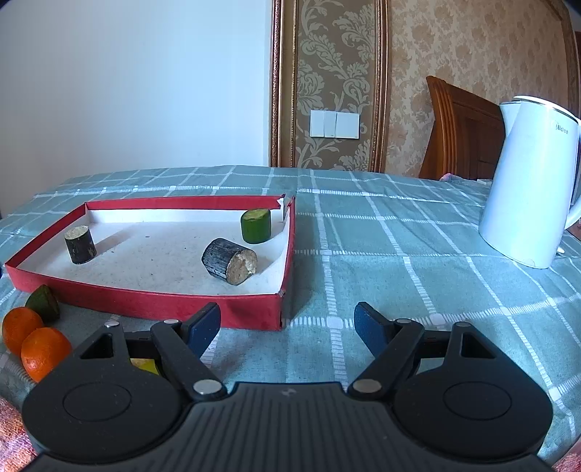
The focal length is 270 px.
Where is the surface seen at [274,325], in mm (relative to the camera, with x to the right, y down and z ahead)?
(-10, 59, 187)

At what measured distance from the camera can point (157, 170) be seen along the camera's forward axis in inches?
24.10

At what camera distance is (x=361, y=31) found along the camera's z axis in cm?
68.6

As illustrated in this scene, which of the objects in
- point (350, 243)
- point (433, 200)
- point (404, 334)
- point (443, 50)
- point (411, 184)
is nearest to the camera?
point (404, 334)

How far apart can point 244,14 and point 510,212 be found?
36.40 inches

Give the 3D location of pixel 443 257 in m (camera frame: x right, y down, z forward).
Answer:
(0.184, 0.018, 0.284)

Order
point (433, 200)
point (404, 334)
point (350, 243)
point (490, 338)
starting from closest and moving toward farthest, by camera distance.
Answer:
point (404, 334) → point (490, 338) → point (350, 243) → point (433, 200)

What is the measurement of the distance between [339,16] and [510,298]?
35.93 inches

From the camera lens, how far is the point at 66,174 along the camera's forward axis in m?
0.745

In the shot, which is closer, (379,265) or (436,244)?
(379,265)

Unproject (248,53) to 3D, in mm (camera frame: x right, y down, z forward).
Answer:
(-131, -616, 729)

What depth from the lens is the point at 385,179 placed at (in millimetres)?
570

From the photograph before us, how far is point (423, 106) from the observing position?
912mm

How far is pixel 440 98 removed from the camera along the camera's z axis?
2.720ft

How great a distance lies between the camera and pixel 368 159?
91.0 cm

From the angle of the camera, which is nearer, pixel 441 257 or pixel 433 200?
pixel 441 257

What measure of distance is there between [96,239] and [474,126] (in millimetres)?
1316

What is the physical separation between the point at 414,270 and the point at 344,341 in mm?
130

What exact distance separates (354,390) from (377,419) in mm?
11

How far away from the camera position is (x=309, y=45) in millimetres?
684

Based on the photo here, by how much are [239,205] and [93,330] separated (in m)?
0.228

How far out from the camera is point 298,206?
408mm

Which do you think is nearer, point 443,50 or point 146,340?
point 146,340
